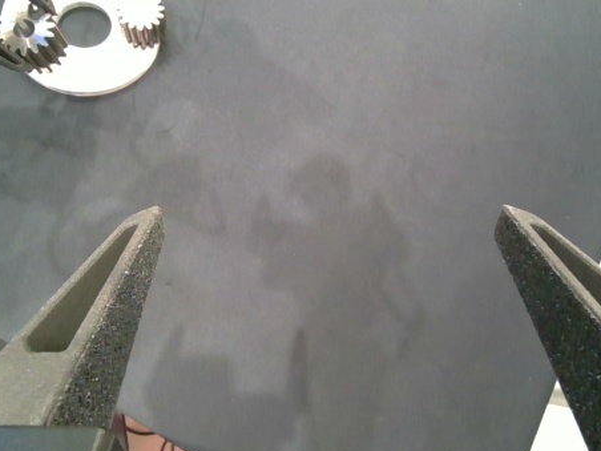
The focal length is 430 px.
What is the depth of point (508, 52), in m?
0.490
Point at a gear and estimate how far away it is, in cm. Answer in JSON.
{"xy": [141, 21], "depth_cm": 38.3}
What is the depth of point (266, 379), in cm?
37.1
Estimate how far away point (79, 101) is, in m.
0.390
